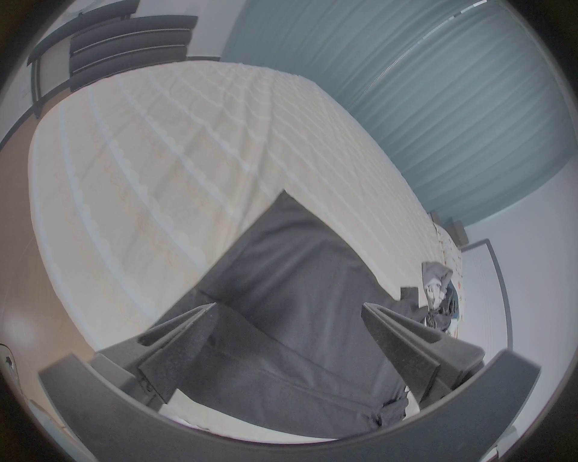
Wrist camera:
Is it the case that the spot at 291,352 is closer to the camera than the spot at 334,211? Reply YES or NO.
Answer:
YES
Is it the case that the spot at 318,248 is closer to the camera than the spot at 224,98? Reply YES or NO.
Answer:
YES
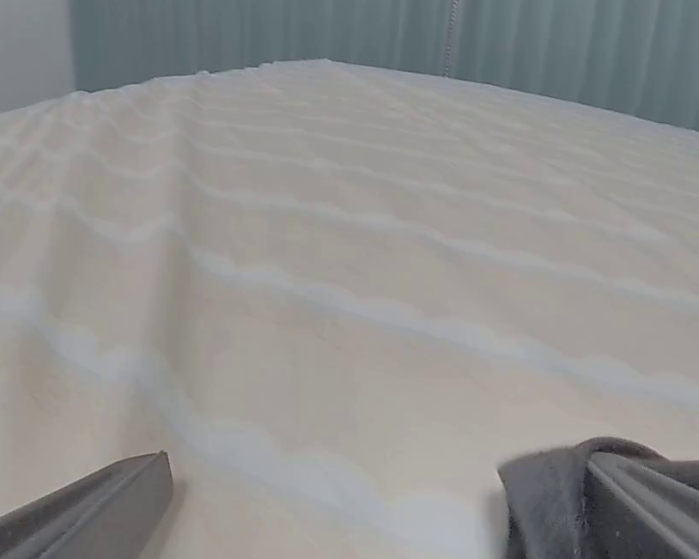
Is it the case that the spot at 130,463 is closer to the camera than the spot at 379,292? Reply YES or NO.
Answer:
YES
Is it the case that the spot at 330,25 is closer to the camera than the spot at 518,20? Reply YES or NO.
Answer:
NO
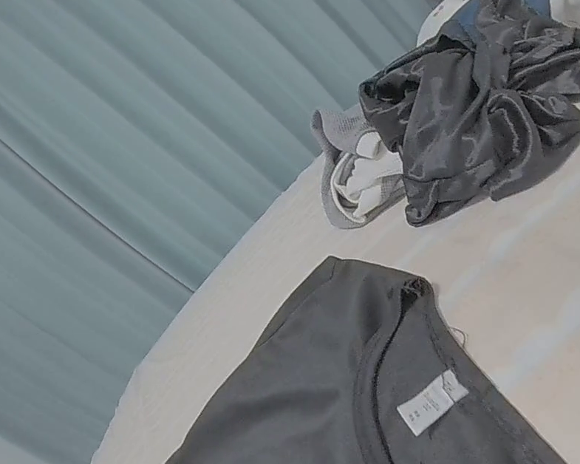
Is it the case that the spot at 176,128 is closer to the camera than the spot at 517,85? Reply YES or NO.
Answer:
NO
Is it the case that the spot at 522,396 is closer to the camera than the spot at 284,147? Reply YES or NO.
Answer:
YES
